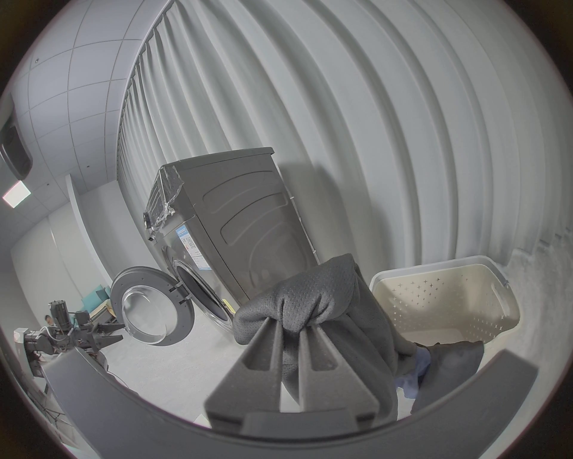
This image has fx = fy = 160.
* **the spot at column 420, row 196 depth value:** 52.9 centimetres
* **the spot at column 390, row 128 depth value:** 43.4 centimetres
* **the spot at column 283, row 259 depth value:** 49.6 centimetres
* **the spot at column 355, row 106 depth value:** 47.7 centimetres
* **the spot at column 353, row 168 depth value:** 61.1 centimetres
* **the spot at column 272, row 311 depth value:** 7.8 centimetres
